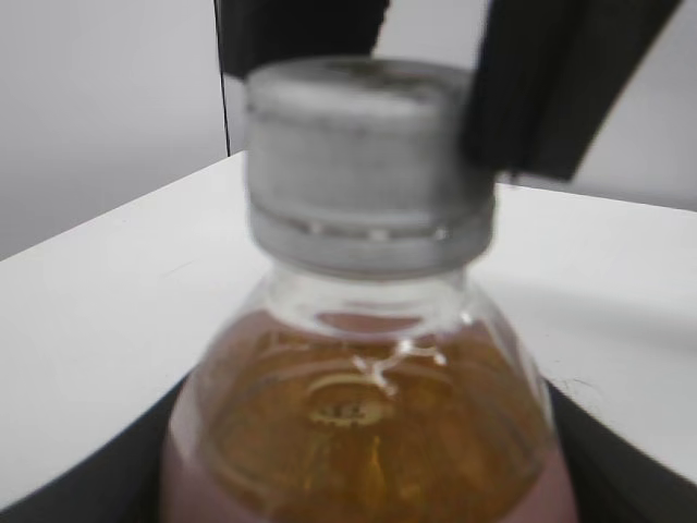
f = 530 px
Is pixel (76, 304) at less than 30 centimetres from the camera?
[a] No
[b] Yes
[a]
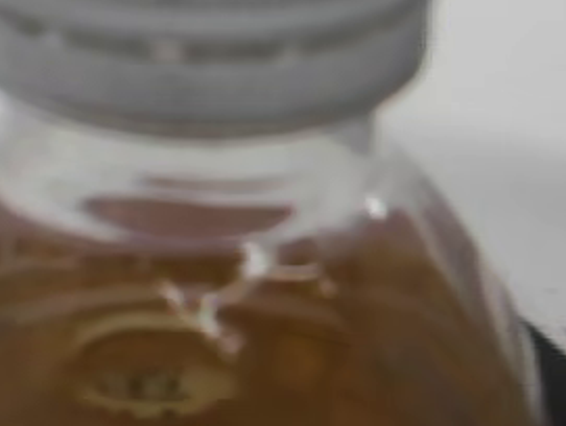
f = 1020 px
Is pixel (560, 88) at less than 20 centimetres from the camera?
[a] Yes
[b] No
[b]
